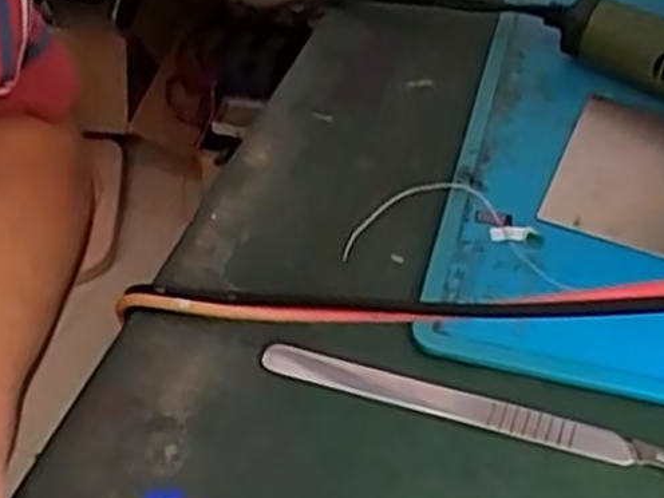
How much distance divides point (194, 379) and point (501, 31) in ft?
0.584

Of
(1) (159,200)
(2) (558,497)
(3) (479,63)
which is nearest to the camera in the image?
(2) (558,497)

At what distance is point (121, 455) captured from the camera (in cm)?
23.3

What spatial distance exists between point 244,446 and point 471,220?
98 mm

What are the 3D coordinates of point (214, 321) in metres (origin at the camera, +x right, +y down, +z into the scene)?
(-0.031, 0.020, 0.257)

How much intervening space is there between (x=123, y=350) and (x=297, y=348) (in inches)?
1.89

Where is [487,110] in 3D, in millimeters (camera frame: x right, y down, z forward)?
(53, -47, 322)

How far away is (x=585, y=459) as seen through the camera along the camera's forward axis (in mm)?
230

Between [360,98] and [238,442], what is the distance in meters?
0.138

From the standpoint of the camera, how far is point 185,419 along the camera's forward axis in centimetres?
24.0

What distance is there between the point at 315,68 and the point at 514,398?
145 mm

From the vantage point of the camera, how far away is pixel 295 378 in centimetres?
25.1

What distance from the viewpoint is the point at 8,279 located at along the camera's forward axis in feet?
0.897

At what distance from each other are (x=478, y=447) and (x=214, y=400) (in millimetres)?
69

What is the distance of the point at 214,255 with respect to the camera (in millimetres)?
281

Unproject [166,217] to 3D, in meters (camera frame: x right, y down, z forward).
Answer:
(-0.233, -0.043, 1.372)

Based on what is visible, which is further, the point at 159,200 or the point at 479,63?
the point at 159,200

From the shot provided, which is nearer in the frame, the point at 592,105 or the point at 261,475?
the point at 261,475

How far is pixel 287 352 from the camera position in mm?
253

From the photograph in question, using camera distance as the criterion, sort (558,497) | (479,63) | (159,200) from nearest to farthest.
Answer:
(558,497), (479,63), (159,200)

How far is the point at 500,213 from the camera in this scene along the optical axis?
28.4cm

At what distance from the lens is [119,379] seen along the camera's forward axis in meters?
0.250

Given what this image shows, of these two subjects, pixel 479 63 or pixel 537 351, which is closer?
pixel 537 351
